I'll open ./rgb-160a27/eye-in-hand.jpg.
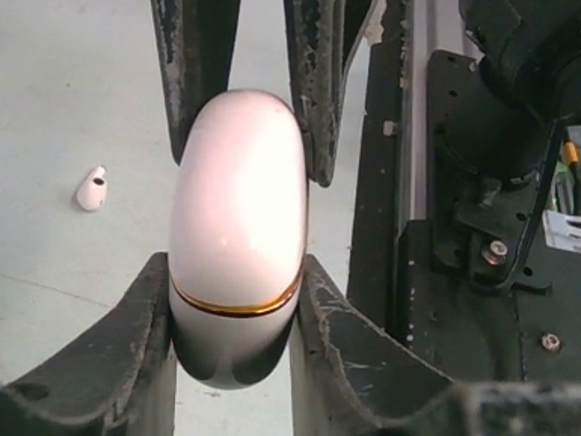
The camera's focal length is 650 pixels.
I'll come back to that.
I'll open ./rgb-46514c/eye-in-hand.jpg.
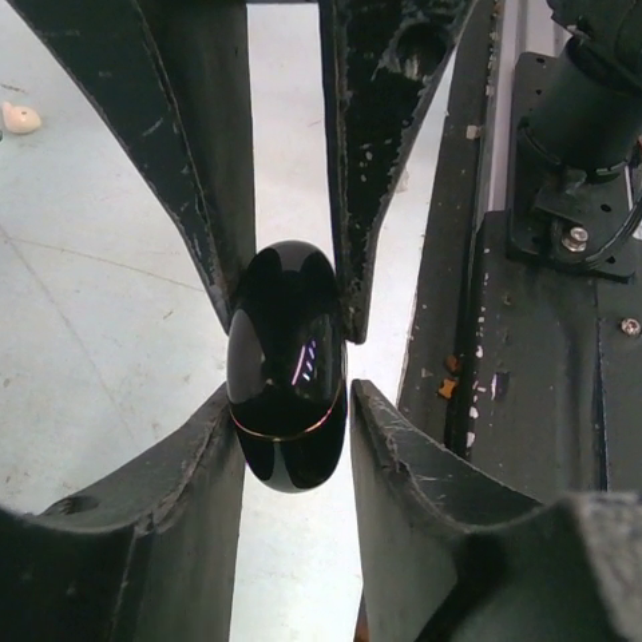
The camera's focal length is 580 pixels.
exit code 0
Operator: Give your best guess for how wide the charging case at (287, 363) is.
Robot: about 24 millimetres
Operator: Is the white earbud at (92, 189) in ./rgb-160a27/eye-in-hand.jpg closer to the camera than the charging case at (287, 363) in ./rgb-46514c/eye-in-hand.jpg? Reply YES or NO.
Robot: NO
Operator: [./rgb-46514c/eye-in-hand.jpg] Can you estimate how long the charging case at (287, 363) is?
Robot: about 55 millimetres
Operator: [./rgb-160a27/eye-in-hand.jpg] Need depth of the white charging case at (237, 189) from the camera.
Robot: about 107 millimetres
